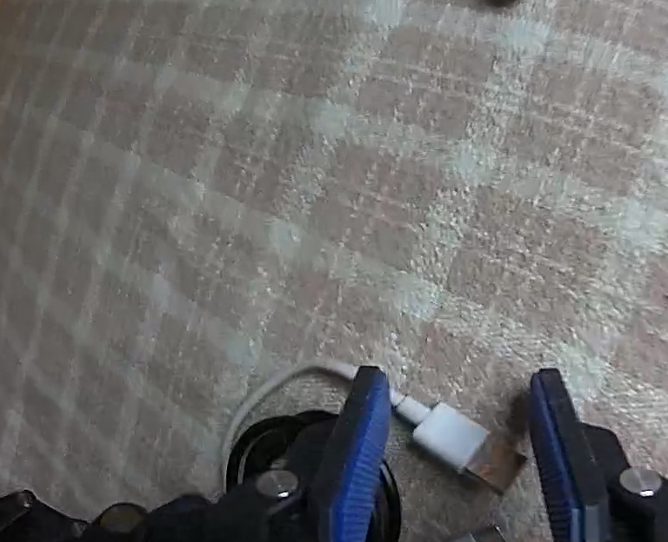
Tell me if the white USB plug at (456, 432) is nearer to the camera than 4 inches. -> No.
How far does the white USB plug at (456, 432) sit from point (536, 235)? Tell me briefly. -> Somewhere around 2.2 inches.
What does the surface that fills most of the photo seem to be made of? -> Woven fabric
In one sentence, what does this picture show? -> It shows a gripper with two blue-padded fingers positioned around a white USB plug on a plaid cloth.
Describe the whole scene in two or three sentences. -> A brownish-pink and pale checked cloth fills most of the view. Near the bottom, a white cable with a USB plug lies between two gripper fingers with blue pads. Dark, rounded shapes are partly visible behind the left finger.
